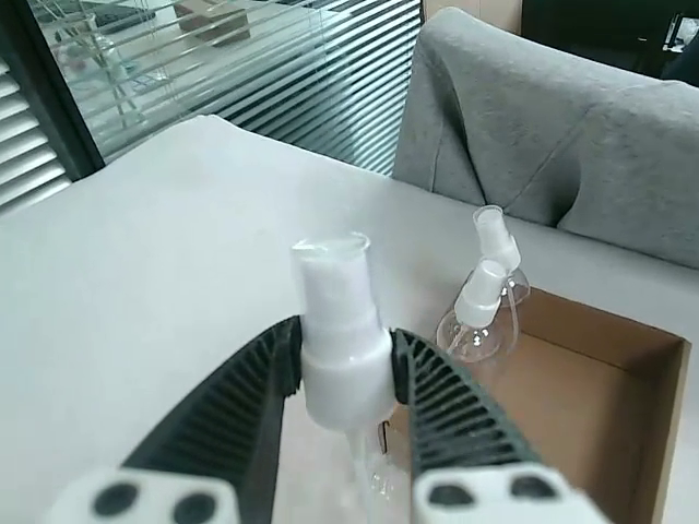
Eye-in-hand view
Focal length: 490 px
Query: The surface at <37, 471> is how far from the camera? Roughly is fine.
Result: Around 35 centimetres
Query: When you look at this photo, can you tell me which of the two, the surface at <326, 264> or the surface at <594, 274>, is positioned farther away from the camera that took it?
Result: The surface at <594, 274>
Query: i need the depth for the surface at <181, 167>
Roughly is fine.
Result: Around 62 centimetres
